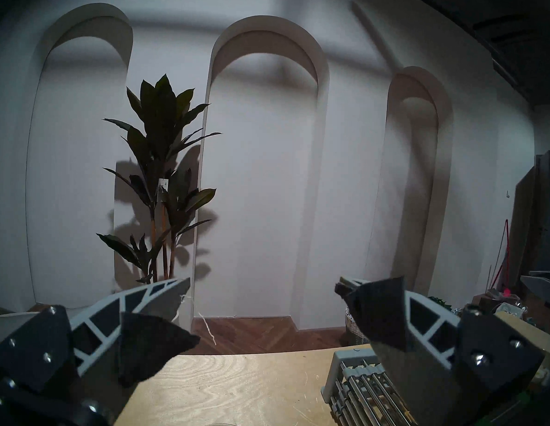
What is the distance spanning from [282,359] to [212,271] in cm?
136.2

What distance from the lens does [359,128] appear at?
1.59m

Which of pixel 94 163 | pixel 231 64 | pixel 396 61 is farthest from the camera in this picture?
pixel 396 61

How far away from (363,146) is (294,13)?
3.424 ft

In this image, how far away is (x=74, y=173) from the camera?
1310mm

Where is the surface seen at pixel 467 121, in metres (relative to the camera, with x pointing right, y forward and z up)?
(1.837, 1.865, 0.872)

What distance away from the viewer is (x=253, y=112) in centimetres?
157.6

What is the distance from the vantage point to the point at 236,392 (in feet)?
0.99

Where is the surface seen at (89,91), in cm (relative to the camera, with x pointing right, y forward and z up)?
(-124.2, 126.5, 82.1)

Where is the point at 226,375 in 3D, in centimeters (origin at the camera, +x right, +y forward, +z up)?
(-7.8, 33.5, -26.3)

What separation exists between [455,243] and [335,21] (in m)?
2.18

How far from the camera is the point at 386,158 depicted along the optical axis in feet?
6.23

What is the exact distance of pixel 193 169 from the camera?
1.34m

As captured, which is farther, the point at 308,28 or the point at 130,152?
the point at 308,28

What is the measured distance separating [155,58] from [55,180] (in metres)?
1.06

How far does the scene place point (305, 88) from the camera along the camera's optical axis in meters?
1.64

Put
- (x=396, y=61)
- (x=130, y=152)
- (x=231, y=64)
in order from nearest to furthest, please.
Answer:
(x=130, y=152)
(x=231, y=64)
(x=396, y=61)

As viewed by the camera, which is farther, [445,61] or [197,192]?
[445,61]

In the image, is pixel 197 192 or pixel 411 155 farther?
pixel 411 155

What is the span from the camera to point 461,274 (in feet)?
6.79

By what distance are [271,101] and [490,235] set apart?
308.7cm

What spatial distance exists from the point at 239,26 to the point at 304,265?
1731 mm

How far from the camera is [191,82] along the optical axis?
1.27 m
